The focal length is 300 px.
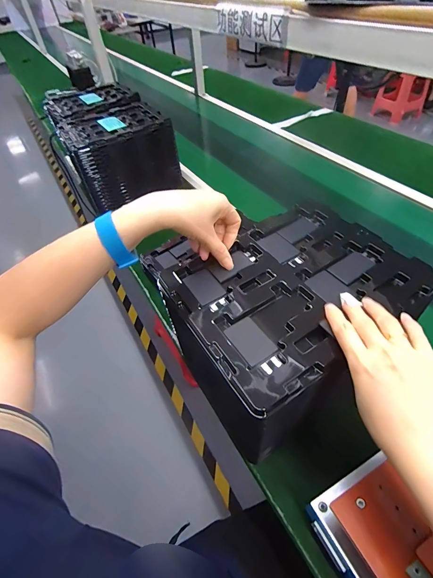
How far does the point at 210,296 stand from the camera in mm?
364

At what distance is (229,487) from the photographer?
3.420 ft

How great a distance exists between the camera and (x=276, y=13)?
0.455 meters

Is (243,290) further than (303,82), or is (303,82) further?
(303,82)

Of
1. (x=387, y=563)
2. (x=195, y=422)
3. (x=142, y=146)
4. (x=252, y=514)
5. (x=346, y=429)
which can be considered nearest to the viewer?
(x=387, y=563)

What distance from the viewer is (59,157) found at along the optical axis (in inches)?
47.77

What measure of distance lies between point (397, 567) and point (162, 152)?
92.9cm

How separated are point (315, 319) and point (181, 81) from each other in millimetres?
1990

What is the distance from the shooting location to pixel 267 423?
18.19 inches

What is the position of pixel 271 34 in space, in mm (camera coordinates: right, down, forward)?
(88, -409, 477)

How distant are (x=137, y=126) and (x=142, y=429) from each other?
2.969 ft

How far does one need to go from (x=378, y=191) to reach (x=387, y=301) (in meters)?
0.667

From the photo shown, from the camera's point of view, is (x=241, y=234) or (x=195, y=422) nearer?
(x=241, y=234)

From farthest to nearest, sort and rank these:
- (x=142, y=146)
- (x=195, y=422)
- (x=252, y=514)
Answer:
1. (x=195, y=422)
2. (x=142, y=146)
3. (x=252, y=514)

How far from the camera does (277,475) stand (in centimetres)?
42.3

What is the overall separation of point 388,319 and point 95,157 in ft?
2.677

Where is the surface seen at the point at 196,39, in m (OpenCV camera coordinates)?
(-0.089, -1.128, 1.342)

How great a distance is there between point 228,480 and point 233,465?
0.053 m

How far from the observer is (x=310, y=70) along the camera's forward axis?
227.3 centimetres

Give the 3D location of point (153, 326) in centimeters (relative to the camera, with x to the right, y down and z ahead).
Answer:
(-31.8, 19.0, 150.0)

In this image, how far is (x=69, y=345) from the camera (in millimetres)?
823

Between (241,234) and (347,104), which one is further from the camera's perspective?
(347,104)

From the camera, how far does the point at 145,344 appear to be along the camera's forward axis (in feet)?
4.753
